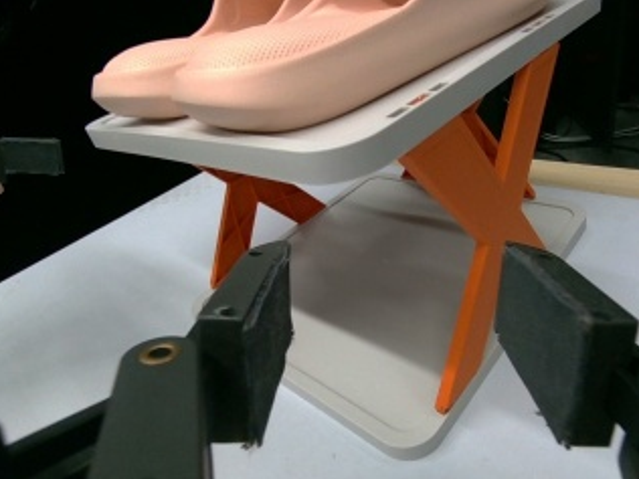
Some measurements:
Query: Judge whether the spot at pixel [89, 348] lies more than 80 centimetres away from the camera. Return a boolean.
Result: false
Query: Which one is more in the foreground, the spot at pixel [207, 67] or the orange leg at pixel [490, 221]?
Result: the spot at pixel [207, 67]
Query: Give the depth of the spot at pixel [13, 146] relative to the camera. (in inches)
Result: about 12.0 inches
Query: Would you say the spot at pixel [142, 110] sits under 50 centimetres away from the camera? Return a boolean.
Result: true
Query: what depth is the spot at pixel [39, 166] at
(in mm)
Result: about 312 millimetres
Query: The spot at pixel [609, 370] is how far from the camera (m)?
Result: about 0.067 metres
